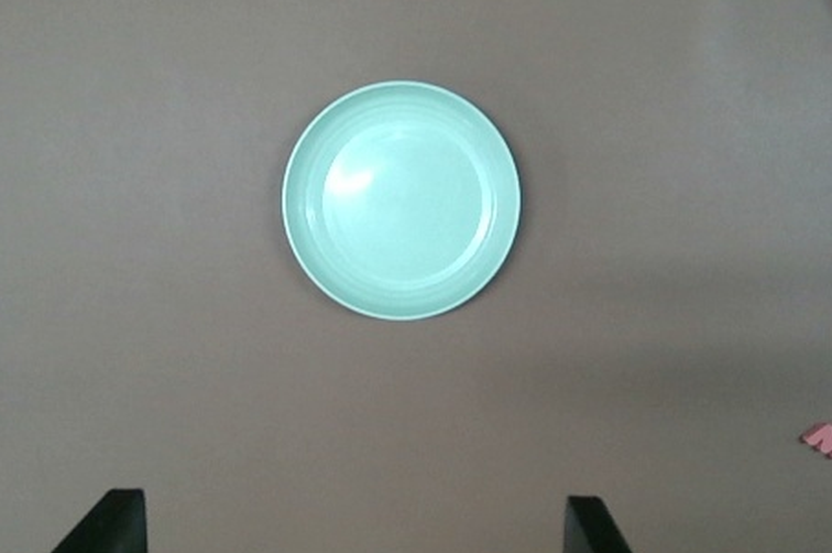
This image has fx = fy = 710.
Query: Can I get the width of the green plate? Round it.
Result: Around 20 centimeters, I'd say.
Query: Distance of the green plate from the lens? Round it.
Result: 62 centimeters or so.
